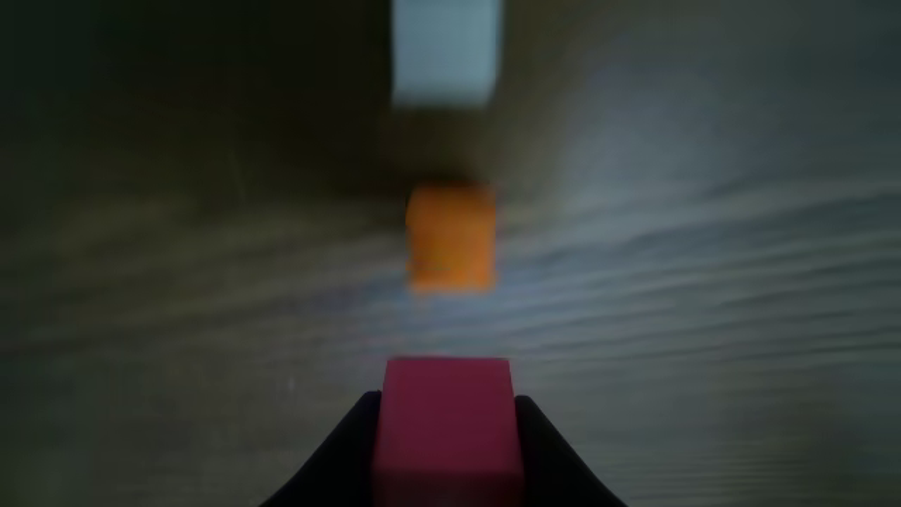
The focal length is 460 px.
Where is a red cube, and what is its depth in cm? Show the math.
Location: (448, 459)
Opposite edges: (377, 432), (517, 432)
Size in the image = 517 - 377 = 140 px
Physical size ≈ 2.5 cm
Distance from the camera = focal length · physical size / size in the image = 460 · 2.5 / 140 = 8.2 cm
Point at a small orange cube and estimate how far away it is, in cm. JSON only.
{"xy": [452, 223], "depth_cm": 13.2}
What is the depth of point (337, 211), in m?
0.157
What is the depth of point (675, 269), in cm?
16.3
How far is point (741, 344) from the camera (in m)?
0.175
